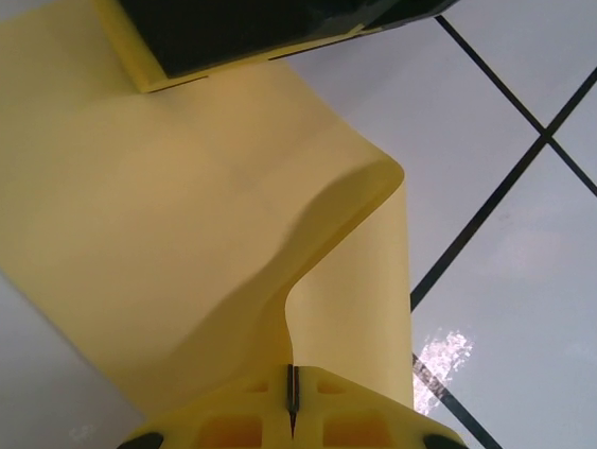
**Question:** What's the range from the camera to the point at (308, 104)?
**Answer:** around 13.0 cm

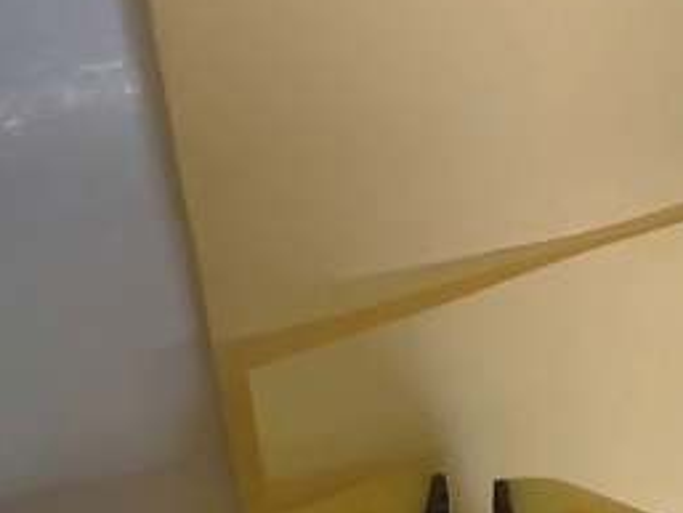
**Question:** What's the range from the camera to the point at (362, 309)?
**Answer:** around 10.0 cm

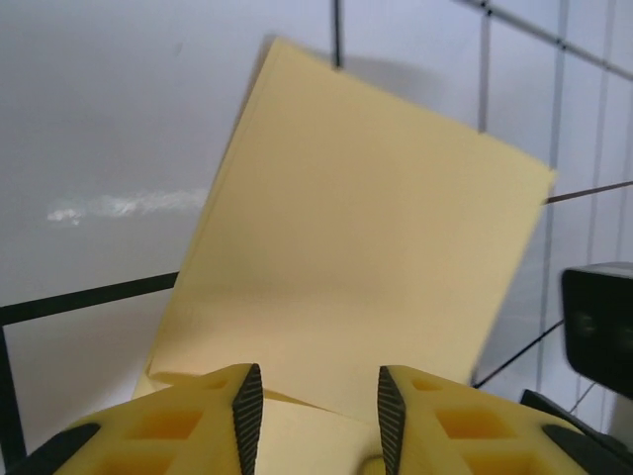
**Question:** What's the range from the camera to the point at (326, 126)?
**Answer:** around 12.8 cm

